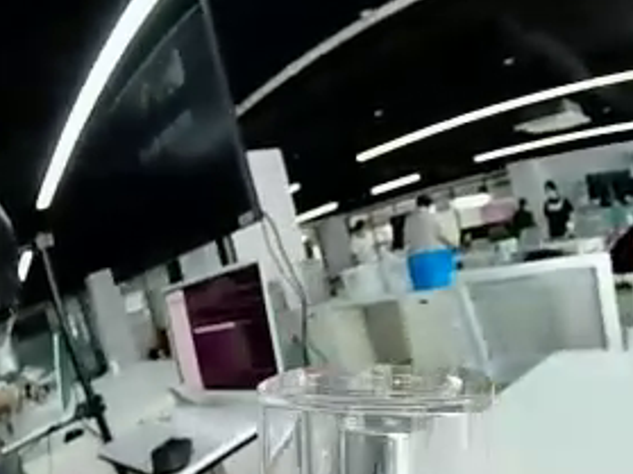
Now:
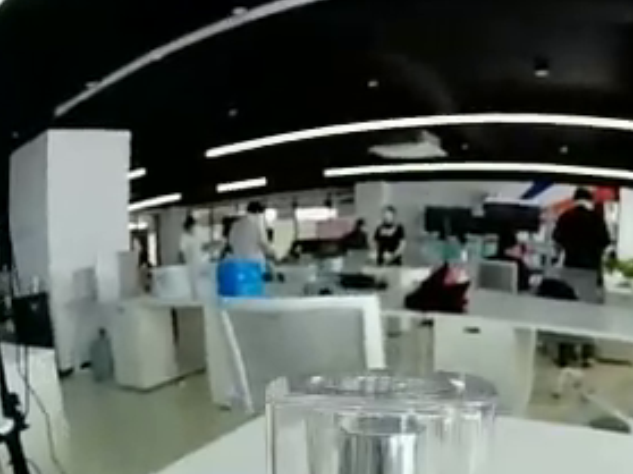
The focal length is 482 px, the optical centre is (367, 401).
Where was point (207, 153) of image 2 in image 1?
[358, 157]
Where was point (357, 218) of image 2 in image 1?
[518, 198]
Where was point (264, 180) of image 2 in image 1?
[417, 176]
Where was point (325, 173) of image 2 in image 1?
[476, 159]
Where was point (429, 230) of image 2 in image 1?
[592, 198]
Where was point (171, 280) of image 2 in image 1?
[360, 279]
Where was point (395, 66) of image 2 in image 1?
[523, 42]
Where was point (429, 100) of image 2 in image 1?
[563, 69]
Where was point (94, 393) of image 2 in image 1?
hidden
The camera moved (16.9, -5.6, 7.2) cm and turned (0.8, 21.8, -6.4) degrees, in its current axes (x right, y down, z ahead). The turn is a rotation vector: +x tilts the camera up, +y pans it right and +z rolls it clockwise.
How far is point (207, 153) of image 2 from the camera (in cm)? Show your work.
In image 1: (358, 157)
Lens distortion: too large to triangulate
Estimated depth: about 500.5 cm
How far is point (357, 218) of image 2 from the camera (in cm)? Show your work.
In image 1: (518, 198)
Lens distortion: too large to triangulate
Estimated depth: about 516.7 cm
